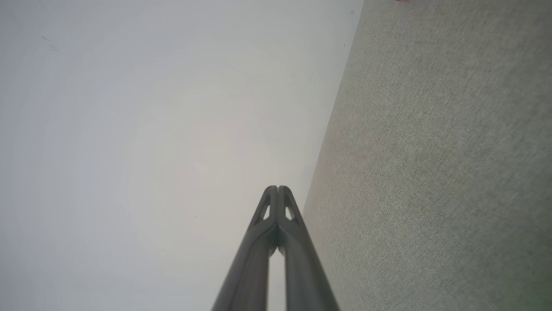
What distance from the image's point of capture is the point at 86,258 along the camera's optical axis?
0.663 metres

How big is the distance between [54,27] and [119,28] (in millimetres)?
126

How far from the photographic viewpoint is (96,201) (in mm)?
598

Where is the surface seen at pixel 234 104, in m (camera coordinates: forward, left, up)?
(0.543, 0.103, 0.132)

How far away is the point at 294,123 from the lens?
0.590m

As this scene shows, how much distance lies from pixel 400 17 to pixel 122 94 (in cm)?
55.2

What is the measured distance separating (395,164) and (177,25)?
500mm

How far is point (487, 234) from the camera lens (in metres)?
0.112

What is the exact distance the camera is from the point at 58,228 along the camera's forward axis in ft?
1.971

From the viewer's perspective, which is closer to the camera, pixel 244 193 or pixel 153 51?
pixel 153 51

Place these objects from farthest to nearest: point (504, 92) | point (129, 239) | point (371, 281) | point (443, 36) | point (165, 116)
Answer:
point (129, 239) > point (165, 116) > point (371, 281) > point (443, 36) > point (504, 92)

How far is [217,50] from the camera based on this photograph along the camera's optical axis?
486 mm

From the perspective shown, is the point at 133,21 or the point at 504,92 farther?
the point at 133,21

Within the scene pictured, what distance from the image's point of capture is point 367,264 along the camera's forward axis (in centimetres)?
21.5

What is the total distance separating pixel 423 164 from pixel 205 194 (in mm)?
566

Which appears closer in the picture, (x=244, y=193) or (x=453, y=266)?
(x=453, y=266)

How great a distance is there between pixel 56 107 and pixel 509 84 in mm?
724

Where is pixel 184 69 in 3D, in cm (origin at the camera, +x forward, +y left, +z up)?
(49.2, 21.1, 20.1)

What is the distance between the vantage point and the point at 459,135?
13.3 cm

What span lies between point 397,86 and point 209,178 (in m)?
0.520

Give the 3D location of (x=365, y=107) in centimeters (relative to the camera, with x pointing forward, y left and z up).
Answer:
(24.8, -10.5, 5.6)

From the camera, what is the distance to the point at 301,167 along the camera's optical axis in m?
0.656

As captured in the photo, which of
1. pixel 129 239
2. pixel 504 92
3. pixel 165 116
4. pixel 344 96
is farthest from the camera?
pixel 129 239
